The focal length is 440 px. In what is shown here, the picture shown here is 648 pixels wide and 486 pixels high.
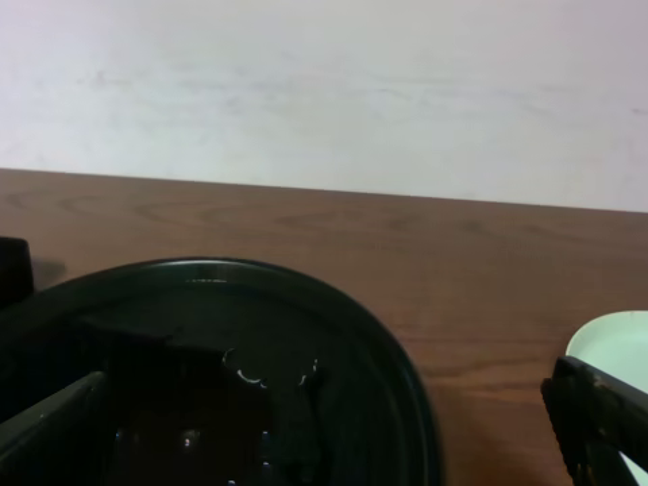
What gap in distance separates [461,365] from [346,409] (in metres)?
0.100

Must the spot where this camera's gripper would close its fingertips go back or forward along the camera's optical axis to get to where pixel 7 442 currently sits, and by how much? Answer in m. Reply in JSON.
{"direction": "back", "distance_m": 0.030}

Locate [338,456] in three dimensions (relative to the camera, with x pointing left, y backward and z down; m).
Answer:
(-0.009, -0.267, 0.131)

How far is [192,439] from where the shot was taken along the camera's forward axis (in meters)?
0.274

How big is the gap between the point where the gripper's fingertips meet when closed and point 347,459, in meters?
0.196

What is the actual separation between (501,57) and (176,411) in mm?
508

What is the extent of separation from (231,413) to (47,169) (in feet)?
1.922

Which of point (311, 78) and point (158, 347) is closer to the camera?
point (158, 347)

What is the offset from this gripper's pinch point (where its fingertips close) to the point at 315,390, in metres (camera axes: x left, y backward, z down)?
(0.005, -0.215, 0.070)

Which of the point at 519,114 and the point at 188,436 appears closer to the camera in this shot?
the point at 188,436

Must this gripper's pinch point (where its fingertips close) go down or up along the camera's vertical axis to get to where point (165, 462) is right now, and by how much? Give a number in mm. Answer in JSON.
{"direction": "down", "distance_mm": 97}

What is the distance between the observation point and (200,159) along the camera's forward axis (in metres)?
0.635

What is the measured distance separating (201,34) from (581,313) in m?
0.529

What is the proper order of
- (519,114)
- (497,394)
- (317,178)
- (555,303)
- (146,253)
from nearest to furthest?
(497,394) → (555,303) → (146,253) → (519,114) → (317,178)

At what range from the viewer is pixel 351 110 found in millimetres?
570

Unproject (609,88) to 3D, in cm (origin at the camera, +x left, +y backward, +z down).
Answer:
(-34.0, -51.9, -18.4)

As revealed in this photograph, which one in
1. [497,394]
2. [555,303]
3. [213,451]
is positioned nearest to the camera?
[213,451]

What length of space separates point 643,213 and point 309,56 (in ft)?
1.584

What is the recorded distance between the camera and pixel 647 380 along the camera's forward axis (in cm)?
31.0

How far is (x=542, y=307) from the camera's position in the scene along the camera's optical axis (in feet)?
1.312

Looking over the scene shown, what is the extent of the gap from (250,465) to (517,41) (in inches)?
20.43

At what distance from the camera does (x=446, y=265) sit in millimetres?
459

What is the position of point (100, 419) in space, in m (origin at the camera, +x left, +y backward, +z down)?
(0.046, -0.089, 0.036)

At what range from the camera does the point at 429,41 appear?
1.703 ft

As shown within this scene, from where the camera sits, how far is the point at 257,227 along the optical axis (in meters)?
0.525

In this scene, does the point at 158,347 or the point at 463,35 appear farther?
the point at 463,35

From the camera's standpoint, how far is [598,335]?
1.052ft
